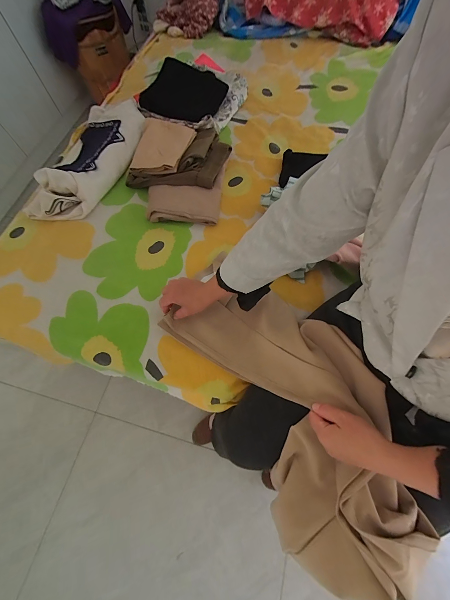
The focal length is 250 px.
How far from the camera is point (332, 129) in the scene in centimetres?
84.4

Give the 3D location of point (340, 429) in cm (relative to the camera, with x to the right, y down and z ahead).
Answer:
(15.4, 17.3, 34.0)

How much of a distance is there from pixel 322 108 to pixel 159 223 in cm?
73.5

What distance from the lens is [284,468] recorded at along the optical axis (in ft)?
1.399

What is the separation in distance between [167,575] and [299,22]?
81.21 inches

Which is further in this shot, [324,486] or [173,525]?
[173,525]

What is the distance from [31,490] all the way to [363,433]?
118.0 centimetres

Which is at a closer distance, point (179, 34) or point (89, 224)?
point (89, 224)

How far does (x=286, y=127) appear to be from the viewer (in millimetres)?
883

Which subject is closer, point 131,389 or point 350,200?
point 350,200

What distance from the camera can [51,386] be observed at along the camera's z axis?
1.053 m

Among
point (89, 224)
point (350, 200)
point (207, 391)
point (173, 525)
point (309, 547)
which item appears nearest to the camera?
point (350, 200)

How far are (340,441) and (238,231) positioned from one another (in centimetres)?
53.5

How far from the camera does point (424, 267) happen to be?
0.711ft

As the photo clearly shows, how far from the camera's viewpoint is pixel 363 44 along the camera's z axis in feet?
3.484

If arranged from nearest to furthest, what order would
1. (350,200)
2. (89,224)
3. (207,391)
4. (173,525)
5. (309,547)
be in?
(350,200) < (309,547) < (207,391) < (89,224) < (173,525)

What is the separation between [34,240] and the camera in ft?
2.421

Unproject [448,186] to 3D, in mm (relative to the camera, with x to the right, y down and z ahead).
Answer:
(156, -79, 177)

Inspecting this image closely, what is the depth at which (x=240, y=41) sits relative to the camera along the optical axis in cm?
110.7

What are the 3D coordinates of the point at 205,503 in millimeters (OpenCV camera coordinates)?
(-68, 696, 870)

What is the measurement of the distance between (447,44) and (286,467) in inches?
20.27

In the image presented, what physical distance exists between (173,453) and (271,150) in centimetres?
110.9

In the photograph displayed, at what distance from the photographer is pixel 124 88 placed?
1.044 metres
